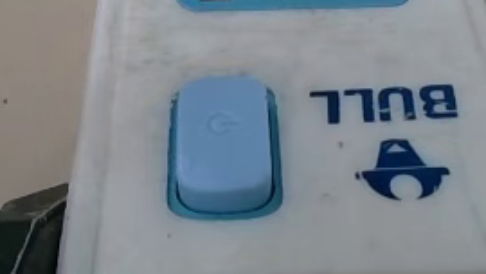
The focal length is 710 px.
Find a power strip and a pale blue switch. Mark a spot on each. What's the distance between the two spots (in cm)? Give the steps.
Power strip: at (315, 206), depth ≈ 7.4 cm
Pale blue switch: at (224, 157), depth ≈ 7.4 cm
Offset in the image plane ≈ 1.1 cm
Depth offset = 7.4 - 7.4 = 0.0 cm
Distance = √(offset in the image plane² + depth offset²) = √(1.1² + 0.0²) = 1.1 cm
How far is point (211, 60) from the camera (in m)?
0.087
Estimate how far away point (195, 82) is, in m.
0.080
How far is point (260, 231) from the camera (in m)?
0.072
